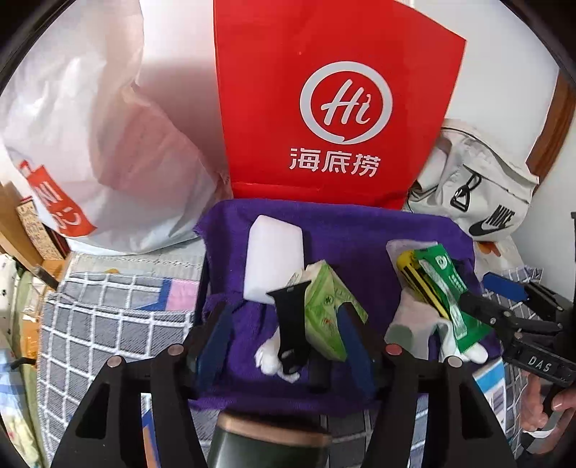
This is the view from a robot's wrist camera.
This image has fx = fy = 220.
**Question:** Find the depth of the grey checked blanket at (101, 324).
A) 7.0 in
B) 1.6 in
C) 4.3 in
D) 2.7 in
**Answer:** A) 7.0 in

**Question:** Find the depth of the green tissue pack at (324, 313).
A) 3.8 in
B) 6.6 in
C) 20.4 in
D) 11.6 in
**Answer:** B) 6.6 in

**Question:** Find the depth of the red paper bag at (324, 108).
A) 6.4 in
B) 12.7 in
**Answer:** A) 6.4 in

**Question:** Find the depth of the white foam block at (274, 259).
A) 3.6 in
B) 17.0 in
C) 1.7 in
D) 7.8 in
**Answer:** D) 7.8 in

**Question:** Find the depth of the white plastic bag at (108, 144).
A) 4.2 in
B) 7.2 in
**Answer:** A) 4.2 in

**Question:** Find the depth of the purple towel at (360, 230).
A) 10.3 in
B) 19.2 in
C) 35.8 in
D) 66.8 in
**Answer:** A) 10.3 in

